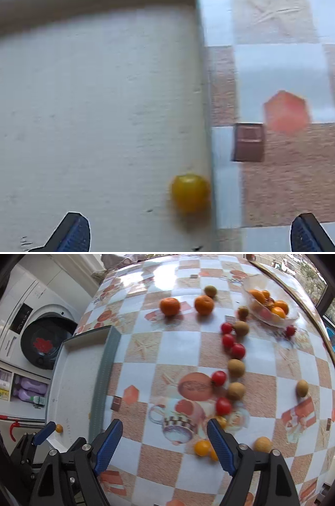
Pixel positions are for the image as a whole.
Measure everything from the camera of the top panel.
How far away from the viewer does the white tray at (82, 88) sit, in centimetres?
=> 22.1 cm.
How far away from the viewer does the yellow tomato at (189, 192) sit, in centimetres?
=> 16.9 cm.
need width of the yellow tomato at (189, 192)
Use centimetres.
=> Looks like 2.1 cm.
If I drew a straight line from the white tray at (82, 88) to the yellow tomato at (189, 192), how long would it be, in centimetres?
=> Around 11.3 cm.
